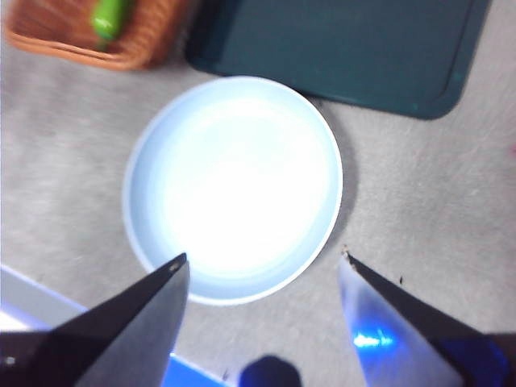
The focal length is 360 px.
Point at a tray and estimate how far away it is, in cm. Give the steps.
Location: (339, 48)
Edge pixels: (187, 60), (472, 60)
Span in the image = 472 - 187 = 285 px
Actual span ≈ 26.0 cm
Distance from the camera = focal length * actual span / span in the image = 360 * 26.0 / 285 = 32.8 cm
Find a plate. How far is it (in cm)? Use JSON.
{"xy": [145, 234], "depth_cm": 34.4}
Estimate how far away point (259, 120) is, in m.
0.341
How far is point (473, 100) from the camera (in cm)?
29.6
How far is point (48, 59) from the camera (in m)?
0.430
